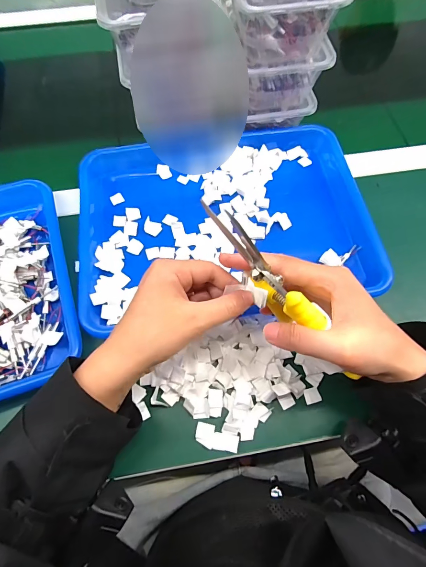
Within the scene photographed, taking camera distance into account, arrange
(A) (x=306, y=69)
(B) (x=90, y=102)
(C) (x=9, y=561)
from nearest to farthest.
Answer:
(C) (x=9, y=561) → (A) (x=306, y=69) → (B) (x=90, y=102)

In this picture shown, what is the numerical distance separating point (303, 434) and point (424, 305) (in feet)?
0.65

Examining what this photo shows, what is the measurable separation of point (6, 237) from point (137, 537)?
405 millimetres

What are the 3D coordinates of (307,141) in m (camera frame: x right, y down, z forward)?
(0.126, -0.191, 0.427)

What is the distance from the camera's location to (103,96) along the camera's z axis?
490 millimetres

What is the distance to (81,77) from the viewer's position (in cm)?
50.0

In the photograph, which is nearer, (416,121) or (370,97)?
(416,121)

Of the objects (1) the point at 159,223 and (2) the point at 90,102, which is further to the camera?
(2) the point at 90,102

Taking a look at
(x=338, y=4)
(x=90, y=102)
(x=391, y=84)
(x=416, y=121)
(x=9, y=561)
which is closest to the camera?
(x=9, y=561)

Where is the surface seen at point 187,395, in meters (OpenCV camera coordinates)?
(-0.024, 0.107, 0.304)

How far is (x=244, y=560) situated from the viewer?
320 millimetres

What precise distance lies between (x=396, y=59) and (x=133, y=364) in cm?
135.1

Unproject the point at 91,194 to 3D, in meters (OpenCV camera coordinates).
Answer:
(-0.149, -0.109, 0.389)

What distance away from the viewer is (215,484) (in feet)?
1.42

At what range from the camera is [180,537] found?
35.2 cm

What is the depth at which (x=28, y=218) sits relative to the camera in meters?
0.39

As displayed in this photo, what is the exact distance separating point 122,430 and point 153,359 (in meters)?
0.07

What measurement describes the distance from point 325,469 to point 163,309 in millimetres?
354

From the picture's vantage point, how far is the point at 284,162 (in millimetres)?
430

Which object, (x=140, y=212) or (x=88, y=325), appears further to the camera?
(x=140, y=212)

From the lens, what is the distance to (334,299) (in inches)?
8.95

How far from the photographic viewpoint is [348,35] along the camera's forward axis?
1099 millimetres

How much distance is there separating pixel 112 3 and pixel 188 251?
9.83 inches
